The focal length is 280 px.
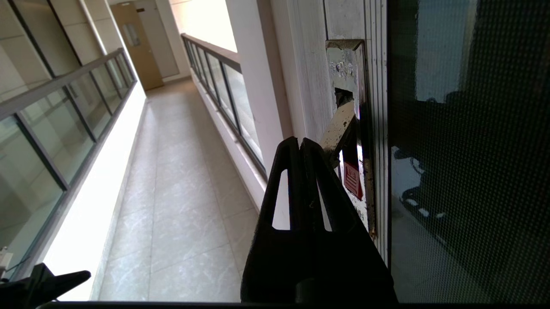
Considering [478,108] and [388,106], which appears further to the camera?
[388,106]

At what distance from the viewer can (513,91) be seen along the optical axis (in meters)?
0.21

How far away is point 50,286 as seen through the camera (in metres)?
0.52

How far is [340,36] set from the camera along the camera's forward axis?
385mm

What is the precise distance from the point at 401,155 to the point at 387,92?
83mm

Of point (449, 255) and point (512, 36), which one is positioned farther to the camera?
point (449, 255)

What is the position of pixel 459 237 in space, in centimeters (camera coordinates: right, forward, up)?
(20.7, 31.0, -9.2)

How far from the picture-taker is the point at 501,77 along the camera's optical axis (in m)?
0.21

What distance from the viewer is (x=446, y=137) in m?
0.28

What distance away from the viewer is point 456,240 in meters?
0.32

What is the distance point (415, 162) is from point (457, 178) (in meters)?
0.06

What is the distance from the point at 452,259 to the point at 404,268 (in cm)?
11.7

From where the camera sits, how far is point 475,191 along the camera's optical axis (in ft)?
0.89

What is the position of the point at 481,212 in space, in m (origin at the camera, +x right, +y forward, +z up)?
(0.203, 0.271, -0.056)

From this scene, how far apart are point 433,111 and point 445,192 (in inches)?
3.66

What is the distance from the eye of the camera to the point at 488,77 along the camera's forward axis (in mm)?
224

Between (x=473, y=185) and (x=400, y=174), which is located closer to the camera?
(x=473, y=185)
